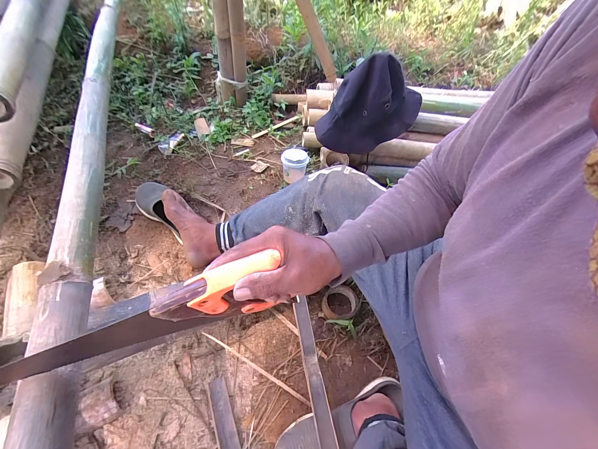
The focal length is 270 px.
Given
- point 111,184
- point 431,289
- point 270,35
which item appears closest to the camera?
point 431,289

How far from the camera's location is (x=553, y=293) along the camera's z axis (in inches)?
6.11

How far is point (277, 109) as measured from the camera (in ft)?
3.778

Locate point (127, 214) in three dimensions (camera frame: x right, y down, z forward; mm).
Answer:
(-517, -31, 804)

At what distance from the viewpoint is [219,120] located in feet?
3.612

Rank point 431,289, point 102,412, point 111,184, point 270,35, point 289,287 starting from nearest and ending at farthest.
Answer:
point 289,287 → point 431,289 → point 102,412 → point 111,184 → point 270,35

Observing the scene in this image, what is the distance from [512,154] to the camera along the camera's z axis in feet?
0.688

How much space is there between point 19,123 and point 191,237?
1.553ft

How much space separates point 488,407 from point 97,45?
108.3 centimetres

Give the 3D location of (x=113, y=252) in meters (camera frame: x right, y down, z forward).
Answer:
(-0.505, 0.075, 0.725)

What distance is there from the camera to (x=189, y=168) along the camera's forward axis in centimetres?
95.6

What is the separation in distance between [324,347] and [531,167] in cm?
52.9

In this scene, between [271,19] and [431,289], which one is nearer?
[431,289]

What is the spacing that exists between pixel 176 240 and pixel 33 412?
499 mm

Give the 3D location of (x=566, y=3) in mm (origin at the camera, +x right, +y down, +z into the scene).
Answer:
(1601, -1321, 1591)

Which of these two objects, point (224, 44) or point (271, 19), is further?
point (271, 19)

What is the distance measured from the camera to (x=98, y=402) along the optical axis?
479mm

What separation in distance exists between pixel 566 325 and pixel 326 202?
434mm

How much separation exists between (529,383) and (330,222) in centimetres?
40.7

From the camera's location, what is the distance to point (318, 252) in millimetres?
285

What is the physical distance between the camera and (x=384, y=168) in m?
0.922

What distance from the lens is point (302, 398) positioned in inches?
20.95

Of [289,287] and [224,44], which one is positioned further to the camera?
[224,44]
